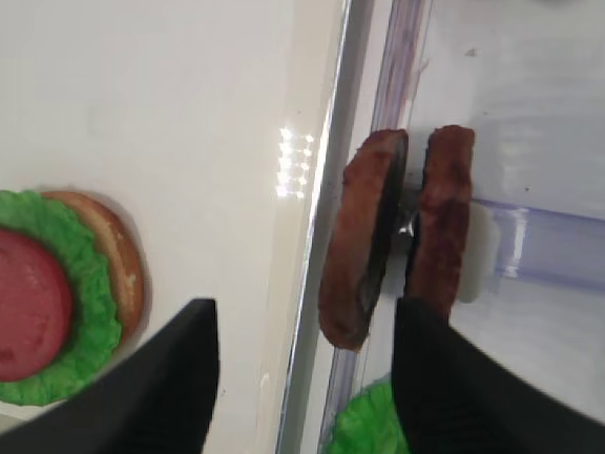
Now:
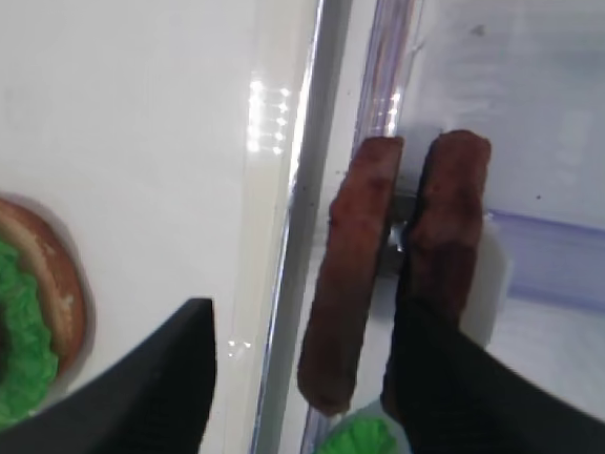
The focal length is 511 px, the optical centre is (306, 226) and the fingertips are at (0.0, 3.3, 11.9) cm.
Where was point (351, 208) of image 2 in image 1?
[359, 171]
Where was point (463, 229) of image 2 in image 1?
[457, 191]
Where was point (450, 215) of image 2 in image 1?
[446, 183]
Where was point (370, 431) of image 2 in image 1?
[384, 395]
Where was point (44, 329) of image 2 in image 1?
[111, 301]
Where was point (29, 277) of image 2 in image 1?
[102, 257]
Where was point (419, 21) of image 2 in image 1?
[423, 47]
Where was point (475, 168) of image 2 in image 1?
[463, 150]
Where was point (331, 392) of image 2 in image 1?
[344, 316]
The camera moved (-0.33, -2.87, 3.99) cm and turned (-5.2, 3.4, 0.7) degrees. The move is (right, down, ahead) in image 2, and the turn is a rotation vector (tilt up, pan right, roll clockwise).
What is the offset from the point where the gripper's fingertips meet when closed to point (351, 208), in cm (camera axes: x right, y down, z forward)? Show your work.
Same point in image 1: (359, 171)
Lens distortion: small
With the camera's turn undone = (359, 171) rotated by (5.2, -3.4, -0.7) degrees = (328, 123)
Shift in y = 123 - 208 = -85 px
Pixels from centre = 123 - 226 = -103 px
Depth = (focal length × move down - pixels from centre × move ahead) / shift = (511 × (-2.87) - (-103) × 3.99) / (-85) = (-1466.57 - (-410.97)) / (-85) = -1055.6 / (-85) = 12.4 cm
Right of the camera = (x - centre x) × depth / focal length = (351 - 306) × 12.4 / 511 = 1.1 cm
Down from the camera = (y - centre y) × depth / focal length = (208 - 226) × 12.4 / 511 = -0.4 cm
From the fingertips = (right, down, depth) - fingertips = (1.1, -0.4, 12.4) - (0.0, 3.3, 11.9) = (1.1, -3.7, 0.5) cm
If I closed now, would that point be between the fingertips? no
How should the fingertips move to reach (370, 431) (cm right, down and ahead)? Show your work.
Same point in image 1: (384, 395)
Lens distortion: small
With the camera's turn undone = (384, 395) rotated by (5.2, -3.4, -0.7) degrees = (353, 343)
Shift in y = 343 - 431 = -88 px
Pixels from centre = 343 - 226 = 117 px
Depth = (focal length × move down - pixels from centre × move ahead) / shift = (511 × (-2.87) - 117 × 3.99) / (-88) = (-1466.57 - 466.83) / (-88) = -1933.4 / (-88) = 22.0 cm
Right of the camera = (x - centre x) × depth / focal length = (370 - 306) × 22.0 / 511 = 2.8 cm
Down from the camera = (y - centre y) × depth / focal length = (431 - 226) × 22.0 / 511 = 8.8 cm
From the fingertips = (right, down, depth) - fingertips = (2.8, 8.8, 22.0) - (0.0, 3.3, 11.9) = (2.8, 5.5, 10.1) cm
If I closed now, would that point be between the fingertips? no
